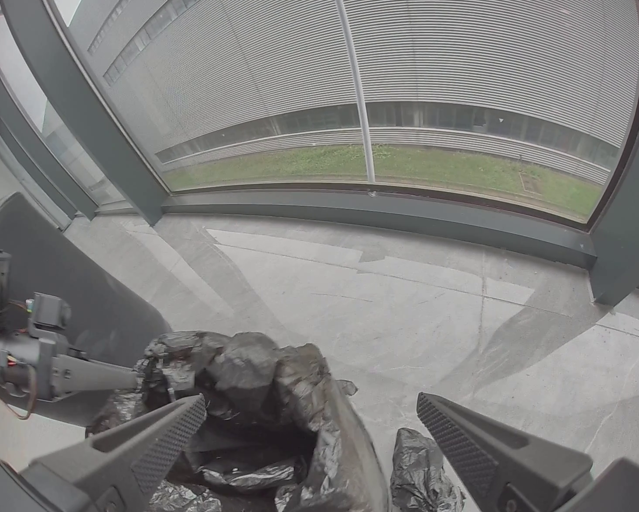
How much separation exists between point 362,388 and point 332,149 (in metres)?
0.490

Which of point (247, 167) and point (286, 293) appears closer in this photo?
point (286, 293)

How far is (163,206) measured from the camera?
2.811ft

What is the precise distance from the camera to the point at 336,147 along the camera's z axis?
1.646 ft

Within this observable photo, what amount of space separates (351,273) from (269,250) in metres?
0.215

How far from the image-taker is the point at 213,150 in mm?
633

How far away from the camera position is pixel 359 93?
1.284ft

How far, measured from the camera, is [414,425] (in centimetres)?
25.7

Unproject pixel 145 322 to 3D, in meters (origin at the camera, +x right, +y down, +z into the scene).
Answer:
(-0.344, 0.124, 0.365)

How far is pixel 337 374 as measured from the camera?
33.3cm

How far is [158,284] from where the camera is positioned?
0.588 meters

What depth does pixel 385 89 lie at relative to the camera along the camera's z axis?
36.7 centimetres

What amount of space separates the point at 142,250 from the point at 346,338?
0.860 metres

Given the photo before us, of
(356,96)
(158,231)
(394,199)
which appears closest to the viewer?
(356,96)

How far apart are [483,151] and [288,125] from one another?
0.418 metres

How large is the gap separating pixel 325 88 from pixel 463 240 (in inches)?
16.21

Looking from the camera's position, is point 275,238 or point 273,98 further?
point 275,238

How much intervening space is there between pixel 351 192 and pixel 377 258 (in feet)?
0.605

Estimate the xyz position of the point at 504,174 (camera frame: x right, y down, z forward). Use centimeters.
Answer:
(37.2, -17.2, 37.9)

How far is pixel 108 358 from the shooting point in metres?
0.254

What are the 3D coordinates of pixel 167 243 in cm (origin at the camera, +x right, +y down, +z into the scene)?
(-54.3, -5.6, 72.1)

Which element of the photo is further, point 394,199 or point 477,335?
point 394,199

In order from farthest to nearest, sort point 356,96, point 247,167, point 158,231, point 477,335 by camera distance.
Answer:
point 158,231 → point 247,167 → point 356,96 → point 477,335
